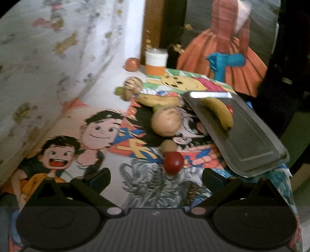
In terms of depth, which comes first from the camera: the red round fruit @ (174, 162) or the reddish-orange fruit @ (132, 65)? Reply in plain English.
Should be the red round fruit.
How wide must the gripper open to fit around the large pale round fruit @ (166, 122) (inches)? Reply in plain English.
roughly 2.1 inches
